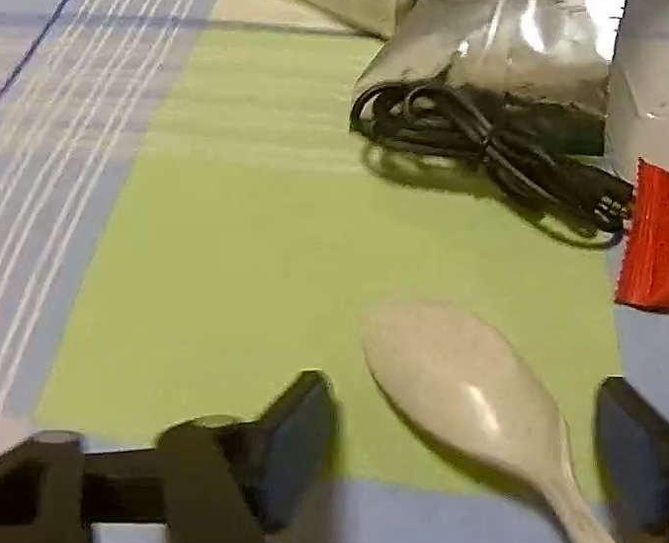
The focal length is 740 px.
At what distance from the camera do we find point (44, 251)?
21.3 cm

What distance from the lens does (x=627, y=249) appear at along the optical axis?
19.2 cm

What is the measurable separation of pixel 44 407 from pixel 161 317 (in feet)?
0.132

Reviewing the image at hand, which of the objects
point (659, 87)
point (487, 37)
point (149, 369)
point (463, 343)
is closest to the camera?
point (463, 343)

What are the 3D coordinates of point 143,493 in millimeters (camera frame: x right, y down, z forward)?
(-27, 31, 98)

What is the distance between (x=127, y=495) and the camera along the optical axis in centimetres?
9.8

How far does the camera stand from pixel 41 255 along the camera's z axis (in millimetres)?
211

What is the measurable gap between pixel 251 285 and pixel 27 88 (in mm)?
134

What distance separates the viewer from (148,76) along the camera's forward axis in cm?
26.0

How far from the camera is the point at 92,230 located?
21.6cm

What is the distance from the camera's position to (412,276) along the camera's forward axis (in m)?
0.200

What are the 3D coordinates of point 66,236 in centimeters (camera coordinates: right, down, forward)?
(-8.2, -0.9, 21.5)

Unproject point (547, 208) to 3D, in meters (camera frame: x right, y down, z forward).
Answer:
(0.063, -0.018, 0.211)

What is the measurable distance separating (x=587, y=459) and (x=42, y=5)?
282 mm

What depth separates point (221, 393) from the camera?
18.1 cm

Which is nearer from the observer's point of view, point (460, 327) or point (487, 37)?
point (460, 327)

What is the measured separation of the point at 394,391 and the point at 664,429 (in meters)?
0.072

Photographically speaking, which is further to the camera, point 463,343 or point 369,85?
point 369,85

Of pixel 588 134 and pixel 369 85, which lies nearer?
pixel 588 134

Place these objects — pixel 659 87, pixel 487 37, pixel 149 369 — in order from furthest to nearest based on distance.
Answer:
1. pixel 659 87
2. pixel 487 37
3. pixel 149 369

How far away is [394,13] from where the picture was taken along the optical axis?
10.00 inches

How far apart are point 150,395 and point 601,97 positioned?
147 millimetres

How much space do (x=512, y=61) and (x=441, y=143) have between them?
32 mm
